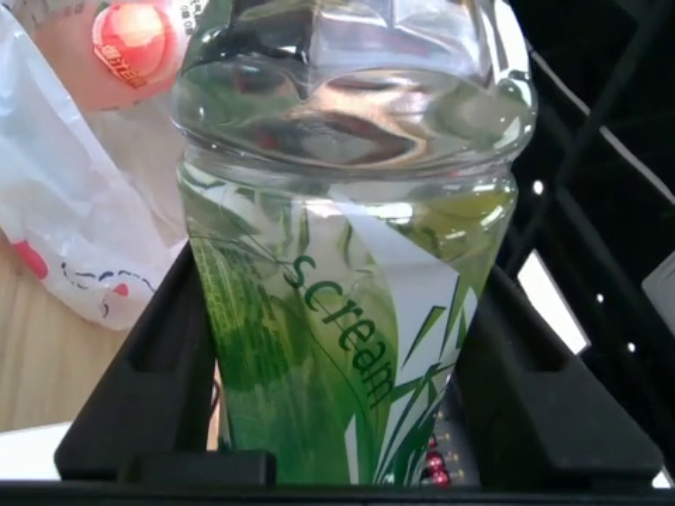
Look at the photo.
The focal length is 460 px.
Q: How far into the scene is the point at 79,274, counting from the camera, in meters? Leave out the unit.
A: 0.221
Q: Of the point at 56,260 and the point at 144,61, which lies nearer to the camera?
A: point at 56,260
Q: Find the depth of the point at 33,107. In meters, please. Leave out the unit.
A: 0.188
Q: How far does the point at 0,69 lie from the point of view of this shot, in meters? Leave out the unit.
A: 0.177
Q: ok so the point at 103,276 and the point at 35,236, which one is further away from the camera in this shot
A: point at 103,276
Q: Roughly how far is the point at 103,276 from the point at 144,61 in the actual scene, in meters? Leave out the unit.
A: 0.142
